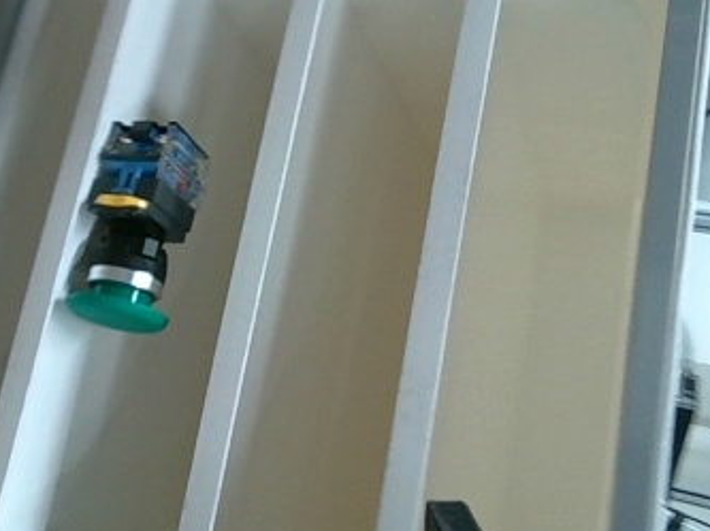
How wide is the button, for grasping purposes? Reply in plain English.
1.6 in, roughly.
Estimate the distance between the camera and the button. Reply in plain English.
12.4 in.
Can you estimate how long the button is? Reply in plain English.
3.2 in end to end.
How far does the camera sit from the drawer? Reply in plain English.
The camera is 11.6 in from the drawer.
